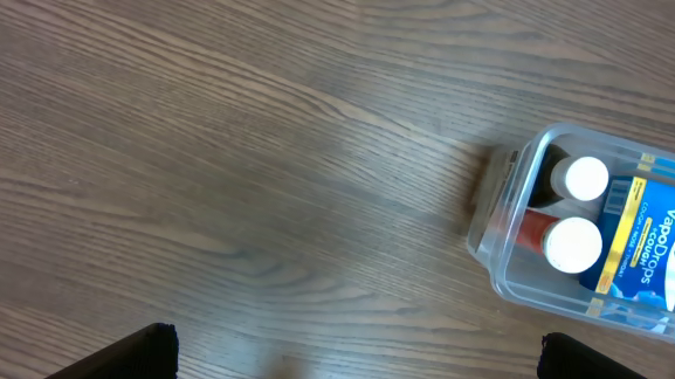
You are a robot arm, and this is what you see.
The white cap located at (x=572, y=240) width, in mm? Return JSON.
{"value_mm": 37}
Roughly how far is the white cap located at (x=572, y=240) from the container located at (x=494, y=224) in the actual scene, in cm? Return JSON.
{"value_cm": 6}
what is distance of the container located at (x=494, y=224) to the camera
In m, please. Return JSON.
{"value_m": 0.28}
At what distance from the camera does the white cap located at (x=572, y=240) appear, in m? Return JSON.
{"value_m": 0.23}
